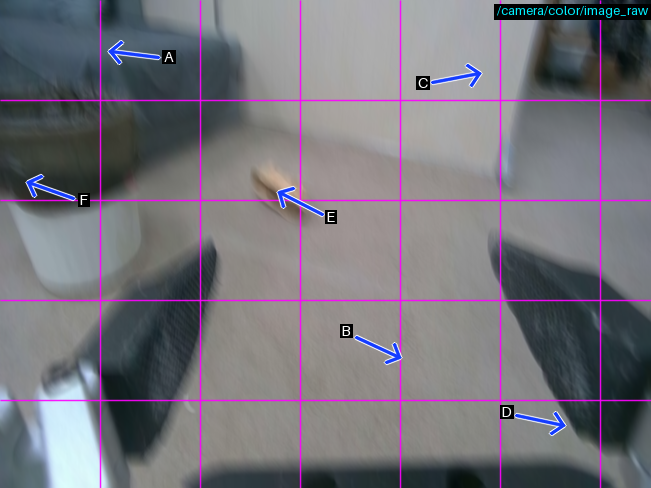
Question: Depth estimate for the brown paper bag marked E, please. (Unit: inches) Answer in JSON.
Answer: {"answer_in": 37.6}

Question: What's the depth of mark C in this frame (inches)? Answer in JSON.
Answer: {"answer_in": 46.9}

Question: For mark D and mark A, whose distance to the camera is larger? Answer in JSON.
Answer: {"answer": "mark A"}

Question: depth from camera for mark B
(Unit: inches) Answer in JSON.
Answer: {"answer_in": 23.1}

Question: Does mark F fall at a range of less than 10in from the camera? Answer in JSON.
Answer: {"answer": false}

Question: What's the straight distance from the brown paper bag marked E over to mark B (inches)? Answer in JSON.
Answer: {"answer_in": 20.7}

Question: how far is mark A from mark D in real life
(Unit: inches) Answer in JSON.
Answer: {"answer_in": 49.0}

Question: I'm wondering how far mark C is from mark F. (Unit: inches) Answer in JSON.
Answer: {"answer_in": 51.4}

